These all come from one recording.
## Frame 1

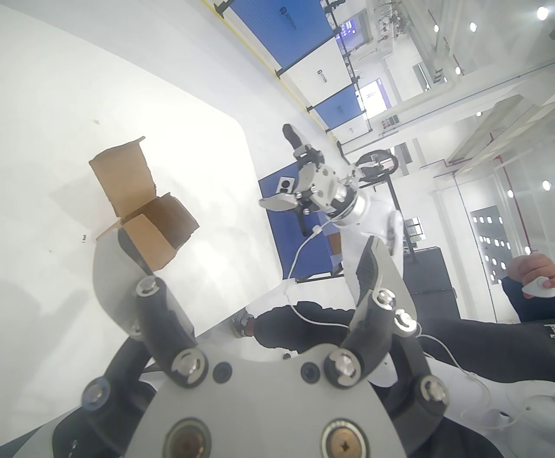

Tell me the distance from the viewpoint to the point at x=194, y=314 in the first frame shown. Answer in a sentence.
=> The point at x=194, y=314 in the first frame shown sits about 0.40m away.
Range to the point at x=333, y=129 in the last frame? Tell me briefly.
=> I'd estimate 5.40m.
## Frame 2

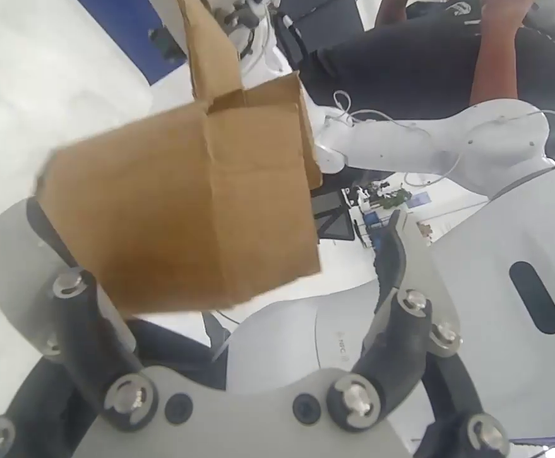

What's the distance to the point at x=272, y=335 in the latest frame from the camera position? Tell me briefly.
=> 0.49m or so.
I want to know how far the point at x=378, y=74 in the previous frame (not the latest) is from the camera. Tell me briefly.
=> Somewhere near 5.04m.
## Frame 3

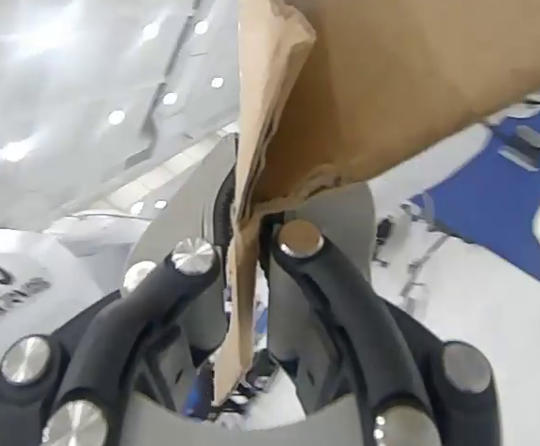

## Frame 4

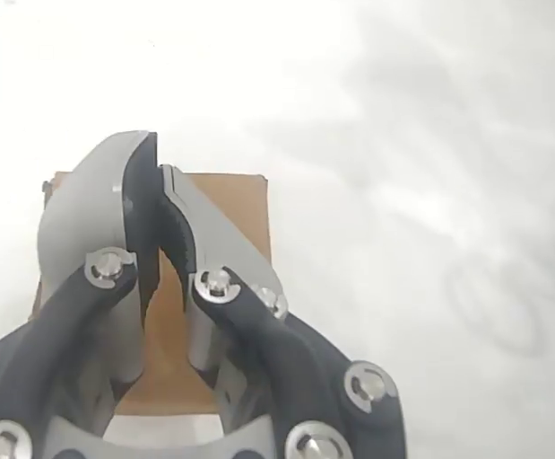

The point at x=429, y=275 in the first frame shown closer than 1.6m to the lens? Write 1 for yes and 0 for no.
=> 0
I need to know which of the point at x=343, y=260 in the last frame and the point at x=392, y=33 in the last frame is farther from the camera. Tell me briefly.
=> Farther: the point at x=392, y=33 in the last frame
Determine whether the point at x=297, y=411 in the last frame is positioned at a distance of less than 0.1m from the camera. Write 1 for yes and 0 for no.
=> 1
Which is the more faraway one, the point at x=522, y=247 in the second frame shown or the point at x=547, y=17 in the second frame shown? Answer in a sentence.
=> The point at x=547, y=17 in the second frame shown is farther.
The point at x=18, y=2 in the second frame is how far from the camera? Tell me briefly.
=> That's 0.33m.
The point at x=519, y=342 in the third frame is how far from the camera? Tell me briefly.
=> 1.87m, roughly.
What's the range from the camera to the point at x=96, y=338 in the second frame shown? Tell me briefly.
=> 0.07m from the camera.
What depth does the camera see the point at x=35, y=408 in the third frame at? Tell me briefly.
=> Estimated at 0.07m.
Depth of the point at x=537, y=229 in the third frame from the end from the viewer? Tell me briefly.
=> 0.32m, roughly.
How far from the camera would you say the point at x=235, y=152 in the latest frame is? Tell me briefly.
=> It's about 0.26m away.
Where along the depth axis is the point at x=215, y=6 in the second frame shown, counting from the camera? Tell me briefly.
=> Approximately 0.14m.
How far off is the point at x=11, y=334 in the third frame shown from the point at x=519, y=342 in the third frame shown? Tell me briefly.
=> It comes to 1.94m.
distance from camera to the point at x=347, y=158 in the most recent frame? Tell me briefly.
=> I'd say 0.27m.
